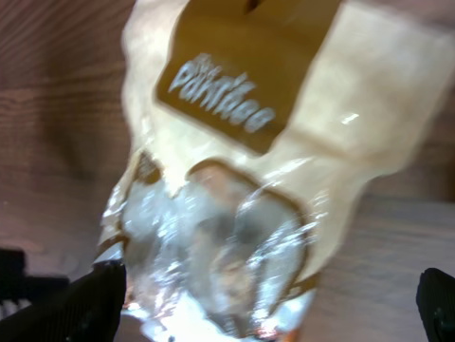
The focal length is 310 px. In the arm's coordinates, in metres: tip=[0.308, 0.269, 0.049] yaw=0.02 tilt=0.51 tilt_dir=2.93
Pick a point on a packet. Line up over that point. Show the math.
Packet: pixel (274, 167)
Where the gripper would land: (328, 216)
Error right in the picture ≈ -0.025 m
Error up in the picture ≈ 0.020 m
Picture right, in the arm's axes = (cos(yaw), sin(yaw)) = (cos(0.02), sin(0.02)) = (1.000, 0.020)
Picture up, in the arm's axes = (-sin(yaw), cos(yaw)) = (-0.020, 1.000)
Move = error right × picture right + error up × picture up = -0.025 × (1.000, 0.020) + 0.020 × (-0.020, 1.000) = (-0.025, 0.019) m
New position = tip + move = (0.308, 0.269) + (-0.025, 0.019) = (0.283, 0.288) m
Distance to move = √((-0.025)² + 0.019²) = 0.031 m
Lined up before the move (within 0.02 m)? 0.031 ≥ 0.02, so no
